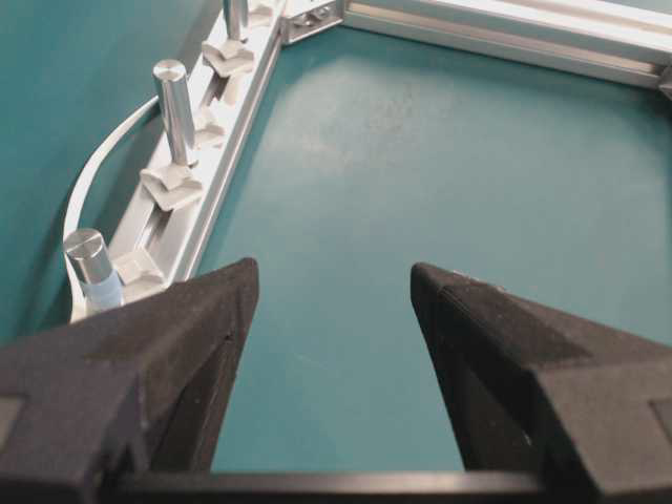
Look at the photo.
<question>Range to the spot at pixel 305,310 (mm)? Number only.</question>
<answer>288</answer>
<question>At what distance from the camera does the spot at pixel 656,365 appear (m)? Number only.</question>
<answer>0.087</answer>
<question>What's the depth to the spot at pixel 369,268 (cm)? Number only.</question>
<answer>30.1</answer>
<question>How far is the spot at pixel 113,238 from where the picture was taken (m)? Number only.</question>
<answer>0.267</answer>
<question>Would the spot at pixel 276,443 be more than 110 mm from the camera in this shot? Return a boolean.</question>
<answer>true</answer>
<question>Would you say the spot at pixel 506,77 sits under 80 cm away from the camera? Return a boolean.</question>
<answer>true</answer>
